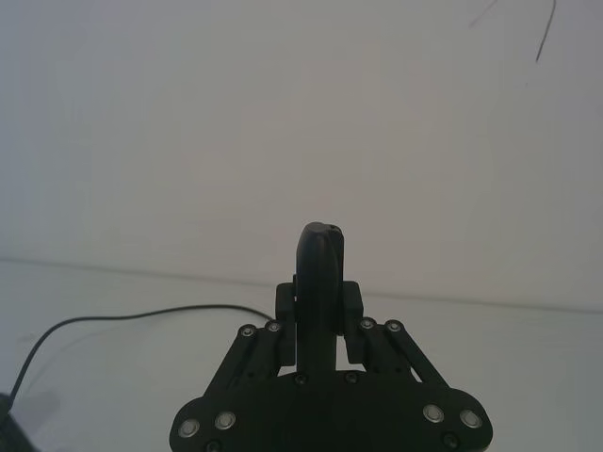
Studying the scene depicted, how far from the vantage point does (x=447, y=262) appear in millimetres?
493

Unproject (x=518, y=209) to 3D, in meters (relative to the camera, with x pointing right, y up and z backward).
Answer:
(0.267, 0.020, -0.455)

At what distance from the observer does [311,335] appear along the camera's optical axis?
157mm

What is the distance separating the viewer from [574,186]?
17.19 inches

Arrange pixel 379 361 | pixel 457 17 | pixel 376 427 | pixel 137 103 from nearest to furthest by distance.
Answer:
1. pixel 376 427
2. pixel 379 361
3. pixel 457 17
4. pixel 137 103

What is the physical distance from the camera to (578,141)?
420mm

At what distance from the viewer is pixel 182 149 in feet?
1.635

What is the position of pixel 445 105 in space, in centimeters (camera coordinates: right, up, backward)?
(16.5, 14.0, -42.8)

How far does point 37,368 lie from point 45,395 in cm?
4.4

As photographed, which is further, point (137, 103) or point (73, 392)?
point (137, 103)

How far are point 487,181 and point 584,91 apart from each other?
0.439 ft

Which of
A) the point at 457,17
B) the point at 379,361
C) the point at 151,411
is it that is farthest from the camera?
the point at 457,17

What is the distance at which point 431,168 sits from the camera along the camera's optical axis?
45.4cm

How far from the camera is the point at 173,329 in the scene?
0.427 meters

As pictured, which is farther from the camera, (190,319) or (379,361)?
(190,319)

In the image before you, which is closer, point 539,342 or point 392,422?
point 392,422

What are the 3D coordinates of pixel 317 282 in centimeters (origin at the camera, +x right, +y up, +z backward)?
(0.6, -2.4, -15.4)

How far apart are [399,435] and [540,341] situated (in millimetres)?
418

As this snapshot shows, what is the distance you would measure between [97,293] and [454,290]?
0.484m

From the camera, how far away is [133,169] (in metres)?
0.522

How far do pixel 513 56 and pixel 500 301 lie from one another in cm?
30.6

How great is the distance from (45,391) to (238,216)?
28.6cm

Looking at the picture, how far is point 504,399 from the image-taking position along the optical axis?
0.342m
